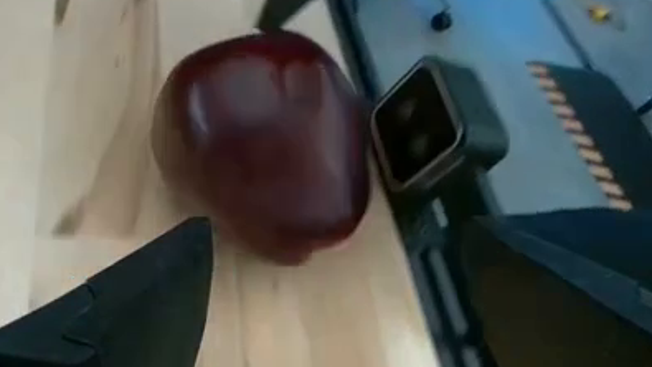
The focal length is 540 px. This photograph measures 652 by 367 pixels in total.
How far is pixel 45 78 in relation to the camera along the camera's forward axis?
18.8 cm

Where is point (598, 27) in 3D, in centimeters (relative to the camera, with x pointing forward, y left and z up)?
(212.0, -104.9, 60.7)

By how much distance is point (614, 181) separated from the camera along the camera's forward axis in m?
1.54

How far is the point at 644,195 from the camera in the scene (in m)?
1.57

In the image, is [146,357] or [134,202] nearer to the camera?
[146,357]

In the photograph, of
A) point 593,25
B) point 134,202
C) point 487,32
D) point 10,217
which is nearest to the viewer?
point 10,217

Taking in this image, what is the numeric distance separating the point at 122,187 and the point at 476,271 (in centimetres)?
12.8

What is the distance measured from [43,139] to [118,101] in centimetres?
3.2

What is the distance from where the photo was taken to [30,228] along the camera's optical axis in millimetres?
160

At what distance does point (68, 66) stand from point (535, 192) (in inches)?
52.14

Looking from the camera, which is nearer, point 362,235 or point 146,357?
point 146,357

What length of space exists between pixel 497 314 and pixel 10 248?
5.41 inches

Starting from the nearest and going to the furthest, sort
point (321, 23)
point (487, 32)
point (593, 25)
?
point (321, 23), point (487, 32), point (593, 25)

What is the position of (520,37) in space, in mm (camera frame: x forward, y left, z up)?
(1781, -635, 481)

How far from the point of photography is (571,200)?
4.656ft

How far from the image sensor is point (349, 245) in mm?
215

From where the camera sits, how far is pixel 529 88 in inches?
63.85

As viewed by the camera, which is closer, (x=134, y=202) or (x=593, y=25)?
(x=134, y=202)

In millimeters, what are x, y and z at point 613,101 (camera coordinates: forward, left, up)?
(1804, -929, 269)

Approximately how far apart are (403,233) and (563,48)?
1884 mm

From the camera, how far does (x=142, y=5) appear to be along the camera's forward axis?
0.752 ft

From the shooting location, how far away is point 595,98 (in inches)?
69.21

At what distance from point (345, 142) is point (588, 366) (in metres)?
0.11
